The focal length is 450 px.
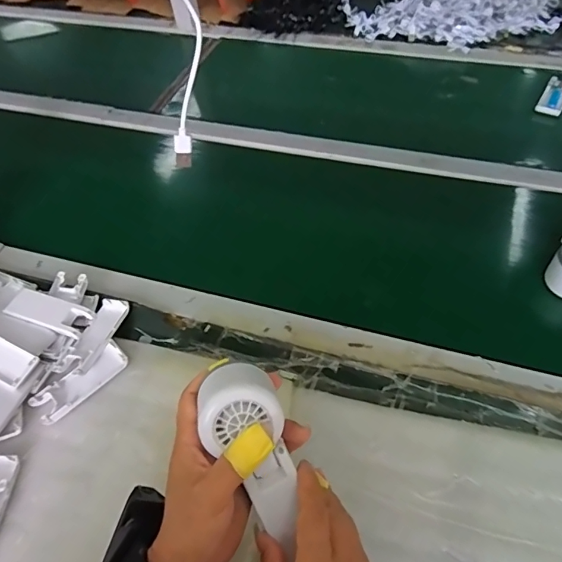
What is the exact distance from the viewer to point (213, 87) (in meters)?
0.976

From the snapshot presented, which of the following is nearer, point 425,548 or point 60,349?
point 425,548

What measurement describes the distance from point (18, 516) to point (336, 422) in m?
0.313

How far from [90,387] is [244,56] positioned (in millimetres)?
786

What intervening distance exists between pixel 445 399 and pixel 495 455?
0.226 ft

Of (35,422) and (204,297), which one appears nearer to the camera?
(35,422)

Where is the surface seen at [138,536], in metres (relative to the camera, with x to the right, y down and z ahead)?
(-0.102, 0.183, 0.310)

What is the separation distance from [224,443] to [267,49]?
90.4 cm

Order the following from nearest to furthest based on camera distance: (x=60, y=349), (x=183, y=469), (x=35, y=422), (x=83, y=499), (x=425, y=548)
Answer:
(x=183, y=469) → (x=425, y=548) → (x=83, y=499) → (x=35, y=422) → (x=60, y=349)

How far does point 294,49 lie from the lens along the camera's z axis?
3.135 feet

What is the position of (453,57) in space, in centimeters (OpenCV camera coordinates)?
(33.5, -42.9, 88.9)

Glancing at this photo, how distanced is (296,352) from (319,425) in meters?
0.091

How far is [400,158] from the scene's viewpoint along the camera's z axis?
70.1 cm

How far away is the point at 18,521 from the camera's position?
0.409 metres

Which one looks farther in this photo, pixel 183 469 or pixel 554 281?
pixel 554 281

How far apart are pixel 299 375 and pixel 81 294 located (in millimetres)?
284

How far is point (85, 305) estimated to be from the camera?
0.549 metres

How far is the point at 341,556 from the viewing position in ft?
0.898

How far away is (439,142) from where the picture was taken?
817 mm

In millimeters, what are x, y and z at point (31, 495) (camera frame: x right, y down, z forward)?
(-240, 207, 423)

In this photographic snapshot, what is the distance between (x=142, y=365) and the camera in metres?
0.498

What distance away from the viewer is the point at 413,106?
0.820 metres

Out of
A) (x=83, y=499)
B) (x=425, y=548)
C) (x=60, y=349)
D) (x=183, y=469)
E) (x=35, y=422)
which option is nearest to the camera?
(x=183, y=469)
